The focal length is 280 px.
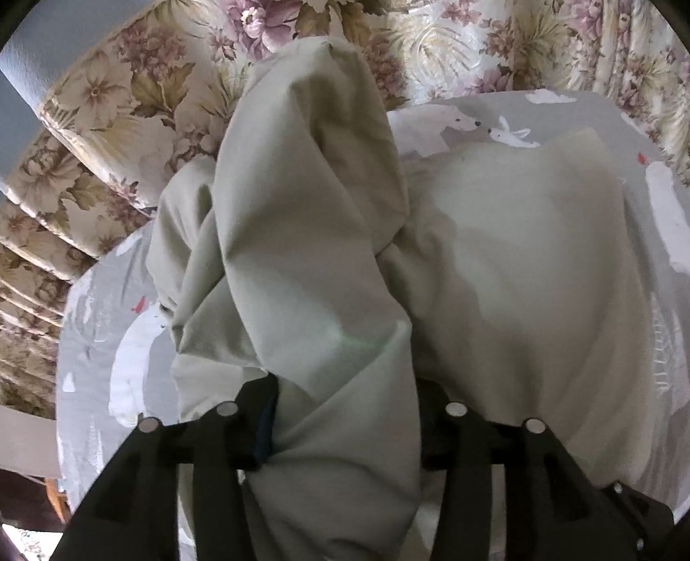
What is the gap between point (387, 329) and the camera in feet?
0.297

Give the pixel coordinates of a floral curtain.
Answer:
(117, 106)

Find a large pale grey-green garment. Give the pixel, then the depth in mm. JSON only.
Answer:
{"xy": [306, 241], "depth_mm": 99}

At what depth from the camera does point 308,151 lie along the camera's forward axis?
97mm

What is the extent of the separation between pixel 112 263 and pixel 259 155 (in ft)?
1.279

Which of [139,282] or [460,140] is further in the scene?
[139,282]

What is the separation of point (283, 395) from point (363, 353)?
0.033 m

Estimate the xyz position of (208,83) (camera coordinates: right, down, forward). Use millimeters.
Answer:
(-184, -269, 271)

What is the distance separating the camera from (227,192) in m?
0.097

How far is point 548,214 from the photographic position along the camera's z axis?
12.0 cm

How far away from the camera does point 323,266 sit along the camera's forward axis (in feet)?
0.316

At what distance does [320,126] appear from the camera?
112mm

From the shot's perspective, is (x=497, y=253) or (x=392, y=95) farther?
(x=392, y=95)

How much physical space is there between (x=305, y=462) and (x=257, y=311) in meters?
0.055

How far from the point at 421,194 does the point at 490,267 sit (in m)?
0.060

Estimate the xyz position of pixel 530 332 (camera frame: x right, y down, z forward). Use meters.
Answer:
(0.083, 0.023, 0.101)

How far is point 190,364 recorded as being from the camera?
0.404ft

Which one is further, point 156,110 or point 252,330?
point 156,110

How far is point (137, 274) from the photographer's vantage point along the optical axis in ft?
0.890
